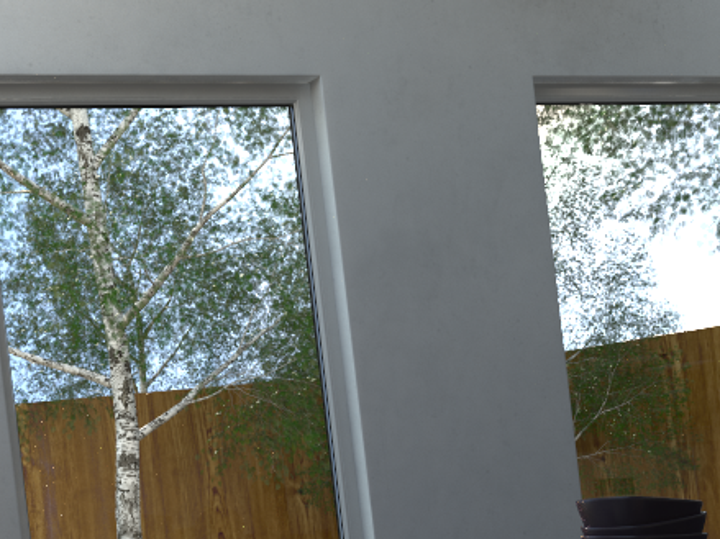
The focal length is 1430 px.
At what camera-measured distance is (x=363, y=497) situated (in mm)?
3848

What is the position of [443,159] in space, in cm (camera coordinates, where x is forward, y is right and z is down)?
(412, 22, -29)

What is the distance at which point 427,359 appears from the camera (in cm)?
399

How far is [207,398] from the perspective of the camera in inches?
146

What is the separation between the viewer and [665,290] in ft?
15.0

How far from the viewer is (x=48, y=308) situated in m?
3.52

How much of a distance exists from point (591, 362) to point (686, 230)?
22.1 inches

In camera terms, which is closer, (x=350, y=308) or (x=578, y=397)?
(x=350, y=308)

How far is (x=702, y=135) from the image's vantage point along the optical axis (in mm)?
4751

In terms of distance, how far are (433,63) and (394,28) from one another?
15 cm

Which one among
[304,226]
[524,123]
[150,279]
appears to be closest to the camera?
[150,279]

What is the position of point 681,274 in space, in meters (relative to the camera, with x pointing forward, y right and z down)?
(4.62, 0.95, 0.03)

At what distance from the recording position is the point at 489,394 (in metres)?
4.08

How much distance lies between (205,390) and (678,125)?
181 centimetres

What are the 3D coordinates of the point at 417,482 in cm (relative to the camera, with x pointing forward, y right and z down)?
(391, 15, 57)

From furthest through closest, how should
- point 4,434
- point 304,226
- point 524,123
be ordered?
point 524,123, point 304,226, point 4,434

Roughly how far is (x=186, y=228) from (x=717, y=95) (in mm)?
1866

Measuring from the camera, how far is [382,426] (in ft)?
12.7

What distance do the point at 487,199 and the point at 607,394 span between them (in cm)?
70

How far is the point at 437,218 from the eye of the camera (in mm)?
4079

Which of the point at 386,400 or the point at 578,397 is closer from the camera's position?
the point at 386,400

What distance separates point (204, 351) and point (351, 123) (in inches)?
29.2

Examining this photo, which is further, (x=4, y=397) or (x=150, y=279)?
(x=150, y=279)
